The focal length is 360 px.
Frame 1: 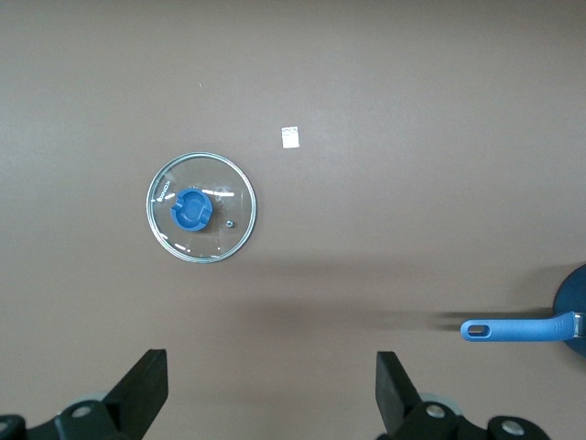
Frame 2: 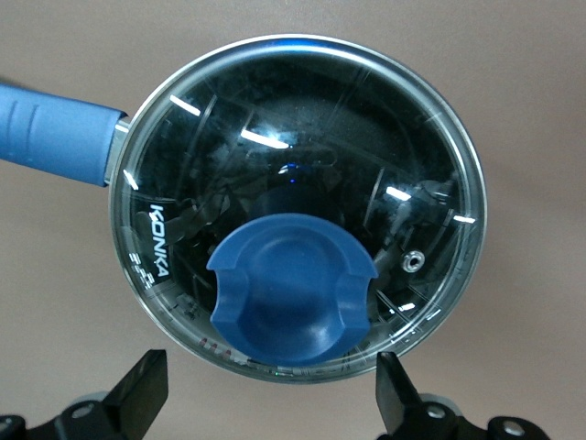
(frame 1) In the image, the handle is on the right.
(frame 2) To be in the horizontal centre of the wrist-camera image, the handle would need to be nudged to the right.
